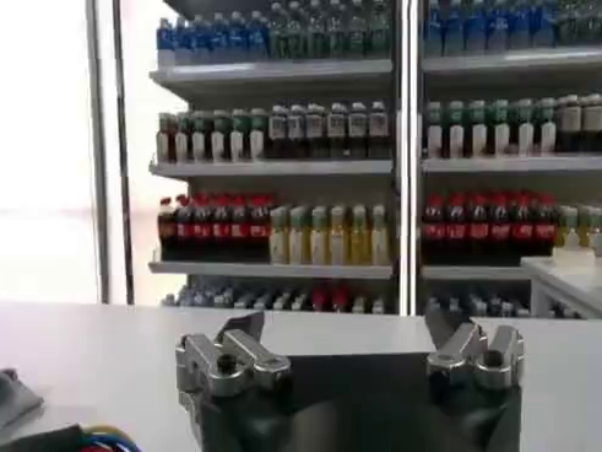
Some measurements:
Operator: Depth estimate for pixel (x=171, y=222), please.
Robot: In this image, the depth of pixel (x=171, y=222) is roughly 155.0 centimetres.
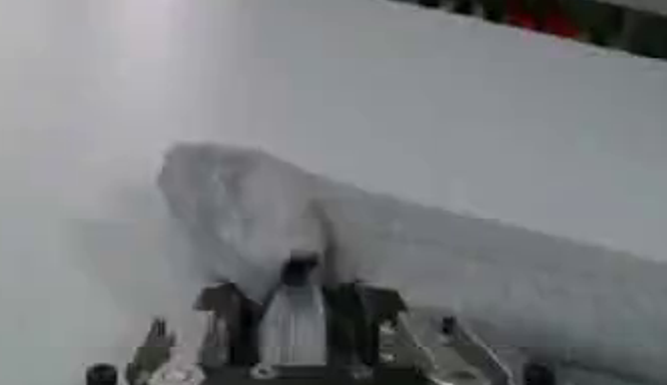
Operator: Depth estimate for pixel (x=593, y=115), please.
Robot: In this image, the depth of pixel (x=593, y=115) is roughly 38.9 centimetres.
